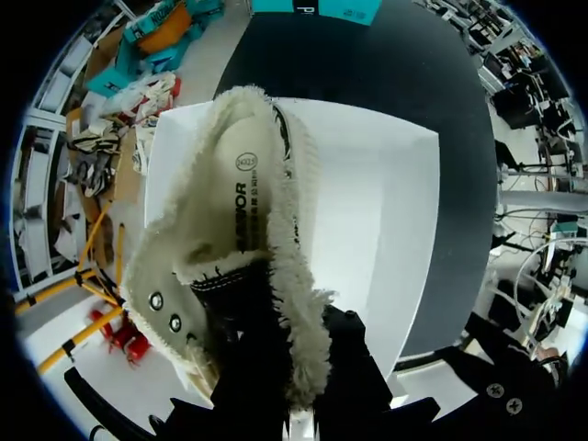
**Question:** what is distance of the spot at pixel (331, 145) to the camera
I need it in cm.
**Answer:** It's 15.5 centimeters away.

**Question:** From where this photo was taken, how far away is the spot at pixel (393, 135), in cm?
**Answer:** About 14.7 centimeters from the camera.

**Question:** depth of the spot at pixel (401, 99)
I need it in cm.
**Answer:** About 27.6 centimeters from the camera.

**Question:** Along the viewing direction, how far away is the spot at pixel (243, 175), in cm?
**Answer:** 11.2 centimeters from the camera.

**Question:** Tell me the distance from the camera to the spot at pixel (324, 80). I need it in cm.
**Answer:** Approximately 27.0 centimeters.

